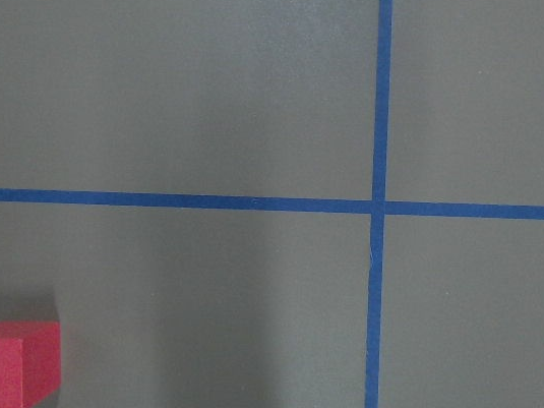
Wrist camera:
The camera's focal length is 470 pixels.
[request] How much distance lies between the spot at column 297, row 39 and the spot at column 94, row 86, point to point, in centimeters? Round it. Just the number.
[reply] 16
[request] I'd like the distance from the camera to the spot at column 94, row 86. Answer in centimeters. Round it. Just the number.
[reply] 37
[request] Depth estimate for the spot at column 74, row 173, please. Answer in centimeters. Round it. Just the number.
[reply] 37
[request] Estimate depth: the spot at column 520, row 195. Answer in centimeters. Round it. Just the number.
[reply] 35
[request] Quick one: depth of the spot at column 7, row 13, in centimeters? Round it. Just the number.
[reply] 37
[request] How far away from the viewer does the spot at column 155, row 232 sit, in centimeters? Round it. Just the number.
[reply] 37
